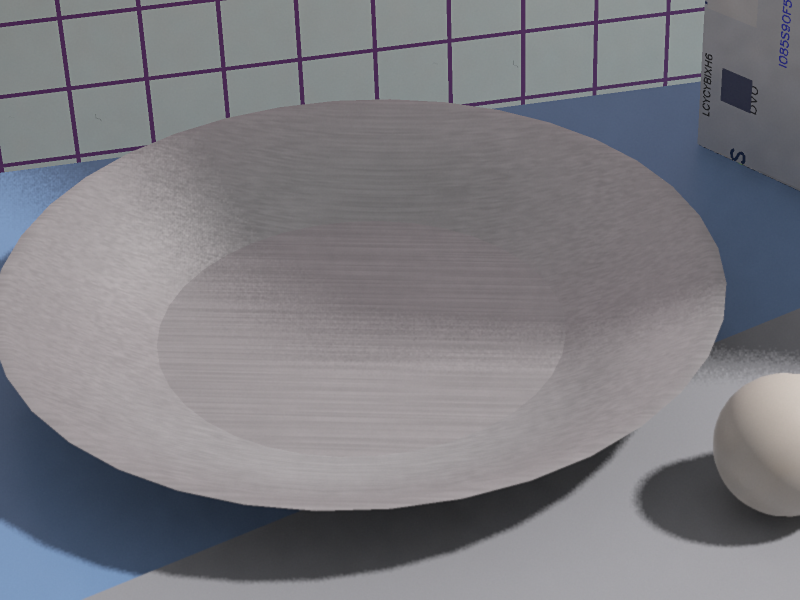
**So how far is the plate @ (359, 304) from the spot at pixel (96, 462)? Round it.**
around 9cm

**Say the depth of the spot at pixel (96, 462). Round it.**
around 56cm

**please estimate depth for the spot at pixel (216, 467)
Round it.**
around 53cm

**Tell me the distance from the viewpoint to the plate @ (359, 304). Round it.**
around 60cm

**the depth at the spot at pixel (397, 173)? Round it.**
around 65cm

**How far does the camera sit from the spot at pixel (476, 138)? Round it.**
around 65cm

**Is it the spot at pixel (582, 86) or the spot at pixel (393, 209) that's farther from the camera?**
the spot at pixel (582, 86)

**Depth to the spot at pixel (781, 309), please. Round it.**
around 60cm

